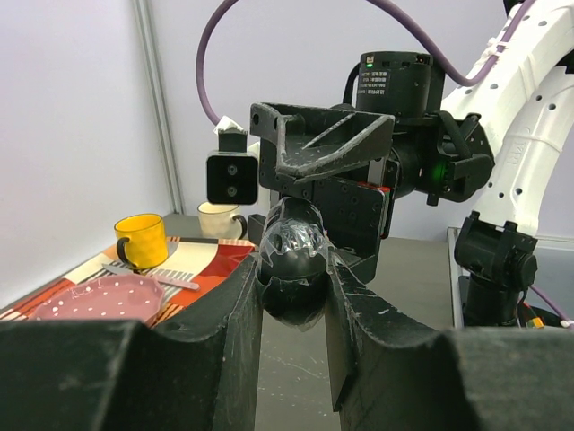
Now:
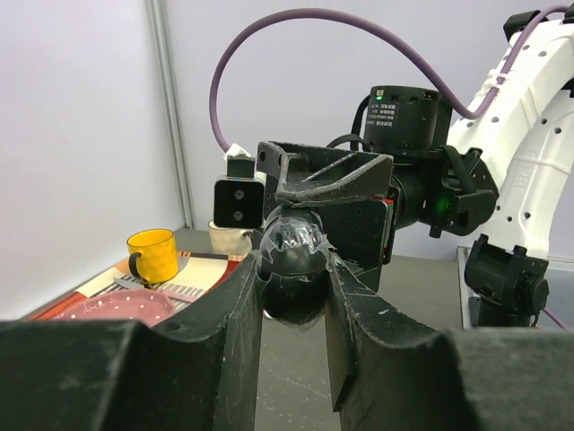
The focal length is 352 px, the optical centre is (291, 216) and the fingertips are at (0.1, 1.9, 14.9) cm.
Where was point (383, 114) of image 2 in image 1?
[374, 82]
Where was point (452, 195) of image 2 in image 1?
[448, 161]
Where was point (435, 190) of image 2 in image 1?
[430, 158]
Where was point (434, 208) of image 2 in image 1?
[430, 176]
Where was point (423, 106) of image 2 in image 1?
[415, 71]
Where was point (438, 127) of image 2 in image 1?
[431, 92]
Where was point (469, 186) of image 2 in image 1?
[465, 152]
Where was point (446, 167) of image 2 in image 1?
[441, 133]
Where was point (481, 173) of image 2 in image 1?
[478, 138]
